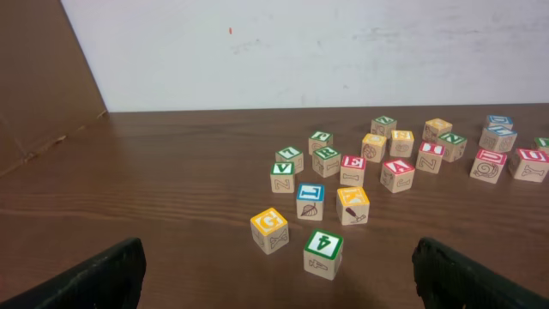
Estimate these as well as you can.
### Should the gripper move to the right or to the left in order to pull away from the green block at (324,241)?
Left.

### Tell me: which way should the gripper move sideways to avoid the red-lettered wooden cube at (353,163), left or right?
Left.

### Which vertical direction in the image is the red-lettered wooden cube at (353,163) from the green block at (324,241)? Answer up or down.
Up.

